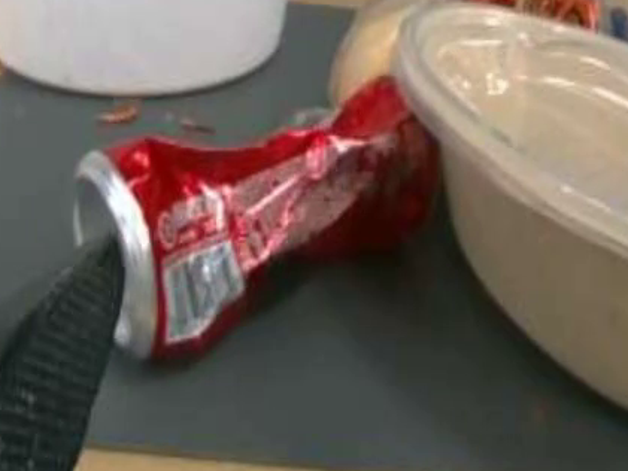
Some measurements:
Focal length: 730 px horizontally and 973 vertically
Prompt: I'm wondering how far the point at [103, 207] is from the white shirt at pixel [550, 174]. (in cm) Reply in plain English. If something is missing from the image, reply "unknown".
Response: unknown

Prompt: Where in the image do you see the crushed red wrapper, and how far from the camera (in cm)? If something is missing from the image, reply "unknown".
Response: [270, 218], 26.0cm

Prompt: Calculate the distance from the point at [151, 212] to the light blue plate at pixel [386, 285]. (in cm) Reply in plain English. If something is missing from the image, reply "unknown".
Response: unknown

